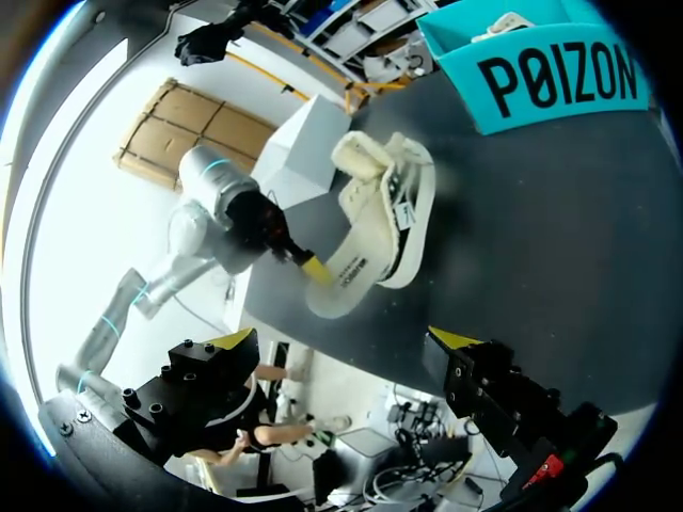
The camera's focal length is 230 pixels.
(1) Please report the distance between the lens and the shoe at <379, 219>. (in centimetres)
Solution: 31.4 centimetres
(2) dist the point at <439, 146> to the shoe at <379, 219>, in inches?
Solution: 7.4 inches
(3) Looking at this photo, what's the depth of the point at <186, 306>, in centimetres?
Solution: 127.4 centimetres
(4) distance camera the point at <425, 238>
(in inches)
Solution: 12.4 inches
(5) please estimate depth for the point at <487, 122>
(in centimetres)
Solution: 24.7 centimetres
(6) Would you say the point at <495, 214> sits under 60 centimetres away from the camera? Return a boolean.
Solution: true
